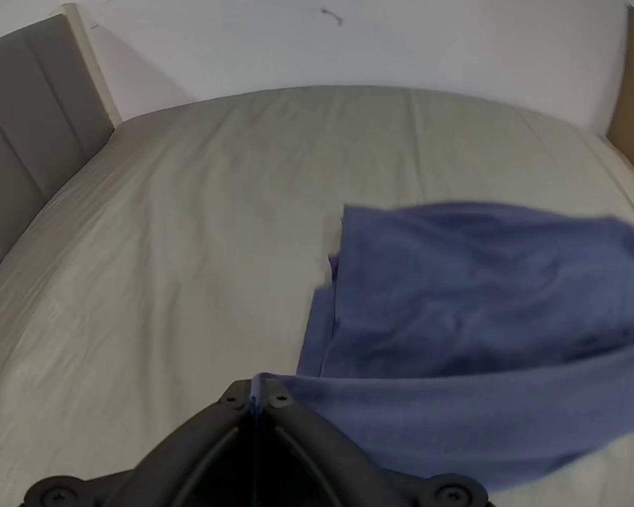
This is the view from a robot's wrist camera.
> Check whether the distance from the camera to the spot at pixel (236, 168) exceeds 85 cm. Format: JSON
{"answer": false}
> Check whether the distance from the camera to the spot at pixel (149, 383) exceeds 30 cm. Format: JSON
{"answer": false}
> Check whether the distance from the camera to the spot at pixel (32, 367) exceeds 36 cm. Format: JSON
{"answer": false}
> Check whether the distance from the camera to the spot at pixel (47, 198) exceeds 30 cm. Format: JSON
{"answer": true}
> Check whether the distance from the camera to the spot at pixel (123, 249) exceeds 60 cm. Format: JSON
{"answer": false}
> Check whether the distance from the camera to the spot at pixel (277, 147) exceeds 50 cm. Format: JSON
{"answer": false}
